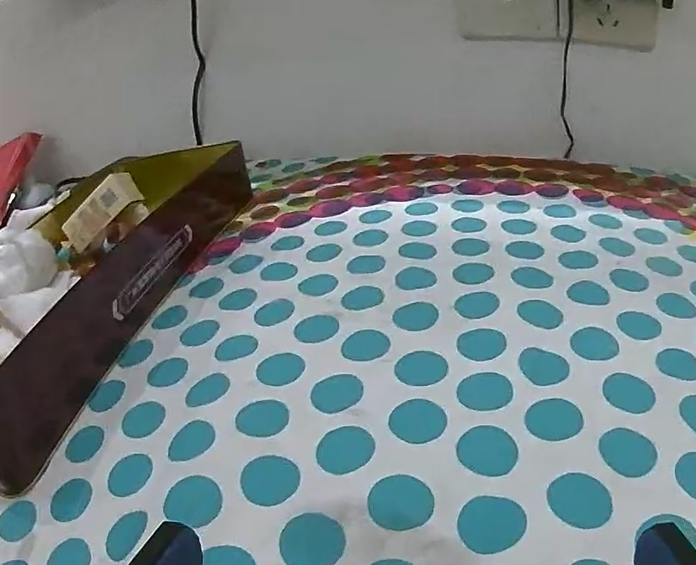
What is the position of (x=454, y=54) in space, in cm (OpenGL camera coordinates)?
(9.0, 21.5, -44.0)

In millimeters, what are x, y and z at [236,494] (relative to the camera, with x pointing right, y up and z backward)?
(-45, -81, -187)

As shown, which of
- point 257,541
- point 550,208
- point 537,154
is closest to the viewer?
point 257,541

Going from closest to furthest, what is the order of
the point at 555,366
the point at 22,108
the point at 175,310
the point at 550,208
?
the point at 555,366 → the point at 175,310 → the point at 550,208 → the point at 22,108

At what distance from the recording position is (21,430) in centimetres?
20.8

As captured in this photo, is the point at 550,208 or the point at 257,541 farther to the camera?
the point at 550,208

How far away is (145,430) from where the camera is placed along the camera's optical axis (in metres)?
0.23

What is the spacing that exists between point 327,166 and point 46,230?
271 mm

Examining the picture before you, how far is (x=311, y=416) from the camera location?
8.56 inches

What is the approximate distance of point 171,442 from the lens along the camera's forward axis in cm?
21.7

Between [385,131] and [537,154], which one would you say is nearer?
[537,154]

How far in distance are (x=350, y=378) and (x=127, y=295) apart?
15.2 centimetres

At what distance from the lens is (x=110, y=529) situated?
18.0 centimetres

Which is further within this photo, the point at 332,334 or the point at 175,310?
the point at 175,310

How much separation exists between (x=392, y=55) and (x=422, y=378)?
35.0 cm

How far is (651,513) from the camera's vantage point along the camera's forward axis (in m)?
0.14

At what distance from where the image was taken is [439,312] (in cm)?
26.8

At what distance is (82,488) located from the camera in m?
0.20

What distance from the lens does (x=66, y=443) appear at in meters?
0.23

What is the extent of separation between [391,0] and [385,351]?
352 millimetres

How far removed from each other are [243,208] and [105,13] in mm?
356

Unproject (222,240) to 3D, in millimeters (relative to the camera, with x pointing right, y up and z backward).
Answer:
(-97, 34, -395)

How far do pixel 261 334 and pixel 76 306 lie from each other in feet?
0.34
